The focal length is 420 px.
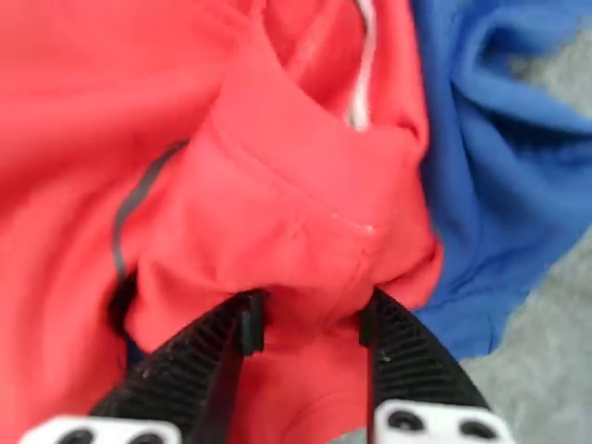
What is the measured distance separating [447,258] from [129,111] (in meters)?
0.104

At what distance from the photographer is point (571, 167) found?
0.390 ft

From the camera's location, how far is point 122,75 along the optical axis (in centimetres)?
11.9

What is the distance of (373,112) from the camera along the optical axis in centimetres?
11.4

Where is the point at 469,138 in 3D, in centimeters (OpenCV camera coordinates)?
(5.1, -2.2, 11.7)

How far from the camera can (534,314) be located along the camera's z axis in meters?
0.149

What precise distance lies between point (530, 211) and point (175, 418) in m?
0.109

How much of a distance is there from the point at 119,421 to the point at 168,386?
0.043 ft

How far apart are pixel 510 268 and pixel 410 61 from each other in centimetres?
7.2

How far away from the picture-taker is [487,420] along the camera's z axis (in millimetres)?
71

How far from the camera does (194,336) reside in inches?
4.00

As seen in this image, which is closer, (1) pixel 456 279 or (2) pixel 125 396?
(2) pixel 125 396

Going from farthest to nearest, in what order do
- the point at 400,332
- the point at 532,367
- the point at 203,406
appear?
the point at 532,367 → the point at 400,332 → the point at 203,406

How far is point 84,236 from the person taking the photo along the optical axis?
0.433 ft

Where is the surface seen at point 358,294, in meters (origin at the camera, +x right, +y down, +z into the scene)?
(0.020, 0.021, 0.115)

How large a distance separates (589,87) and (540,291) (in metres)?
0.068

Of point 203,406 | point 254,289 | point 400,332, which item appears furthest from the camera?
point 254,289

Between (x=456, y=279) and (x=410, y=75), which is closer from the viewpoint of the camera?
(x=410, y=75)

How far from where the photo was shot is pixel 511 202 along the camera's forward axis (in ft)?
0.407

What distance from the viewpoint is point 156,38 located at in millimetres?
116

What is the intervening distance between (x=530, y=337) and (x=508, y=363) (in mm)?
12

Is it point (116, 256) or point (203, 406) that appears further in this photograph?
point (116, 256)

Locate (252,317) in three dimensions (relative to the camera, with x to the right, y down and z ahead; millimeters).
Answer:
(-9, 27, 114)
